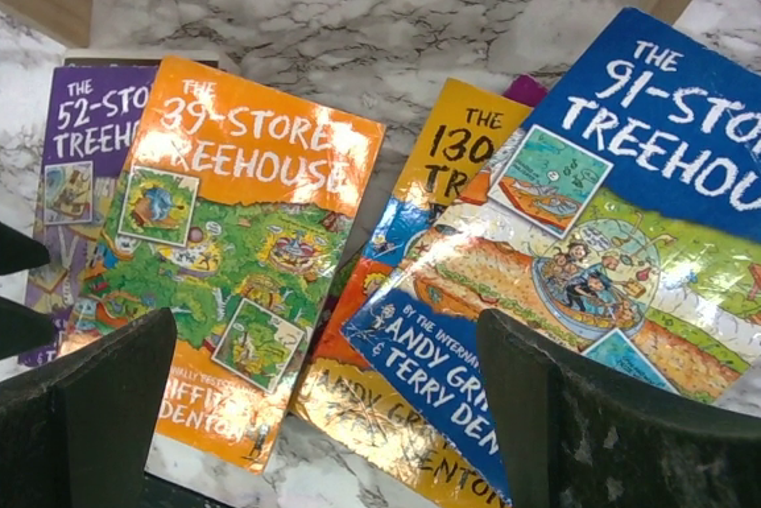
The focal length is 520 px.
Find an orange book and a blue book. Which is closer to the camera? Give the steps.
Orange book: at (243, 178), depth ≈ 27.7 cm
Blue book: at (607, 227), depth ≈ 21.8 cm
Comparison: 21.8 < 27.7
Answer: blue book
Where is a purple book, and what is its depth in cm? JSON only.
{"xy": [96, 104], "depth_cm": 32.3}
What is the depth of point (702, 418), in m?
0.068
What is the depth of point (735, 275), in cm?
19.9
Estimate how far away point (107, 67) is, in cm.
32.2
